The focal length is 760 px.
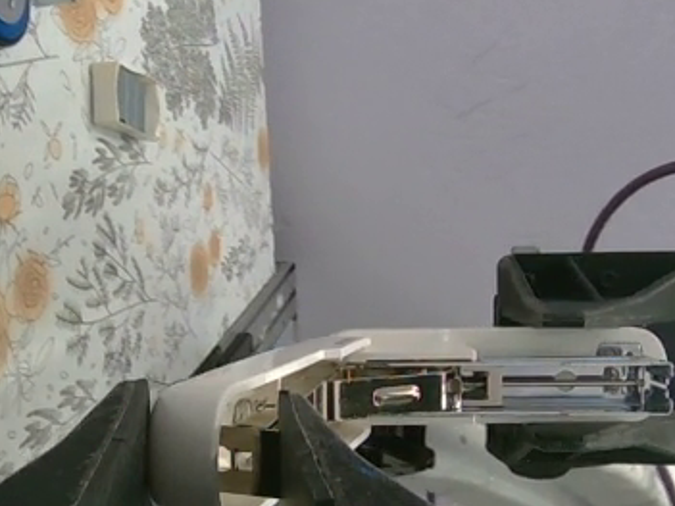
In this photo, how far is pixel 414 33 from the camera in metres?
0.736

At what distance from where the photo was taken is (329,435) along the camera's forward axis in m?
0.113

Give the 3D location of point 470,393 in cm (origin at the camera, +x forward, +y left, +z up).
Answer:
(20.1, -3.4, -3.7)

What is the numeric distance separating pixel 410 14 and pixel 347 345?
603mm

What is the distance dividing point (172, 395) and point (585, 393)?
0.131 meters

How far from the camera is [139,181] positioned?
415mm

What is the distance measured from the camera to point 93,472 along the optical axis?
9.1 cm

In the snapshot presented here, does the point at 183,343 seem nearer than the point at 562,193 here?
Yes

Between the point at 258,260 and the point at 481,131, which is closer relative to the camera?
the point at 258,260

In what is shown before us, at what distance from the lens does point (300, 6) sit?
73.8 cm

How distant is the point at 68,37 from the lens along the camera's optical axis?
336 mm

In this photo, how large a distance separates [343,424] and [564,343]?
7.7cm

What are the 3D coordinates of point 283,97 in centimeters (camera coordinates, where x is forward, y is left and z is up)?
(75.9, 5.5, 15.3)

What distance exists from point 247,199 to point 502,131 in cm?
25.9

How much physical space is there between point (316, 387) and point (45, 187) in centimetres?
18.9

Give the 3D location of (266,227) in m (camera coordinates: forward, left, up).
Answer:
(0.719, 0.068, 0.023)

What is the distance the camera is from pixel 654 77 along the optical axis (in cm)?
72.3

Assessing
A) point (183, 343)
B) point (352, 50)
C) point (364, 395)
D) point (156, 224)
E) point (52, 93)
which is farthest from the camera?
point (352, 50)

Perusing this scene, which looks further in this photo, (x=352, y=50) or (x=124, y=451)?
(x=352, y=50)

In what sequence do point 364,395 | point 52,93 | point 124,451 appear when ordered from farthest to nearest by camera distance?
point 52,93 > point 364,395 > point 124,451

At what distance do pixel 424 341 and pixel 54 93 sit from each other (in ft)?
0.693

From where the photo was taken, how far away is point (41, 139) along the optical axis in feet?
1.018

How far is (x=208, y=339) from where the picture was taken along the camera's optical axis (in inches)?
21.32
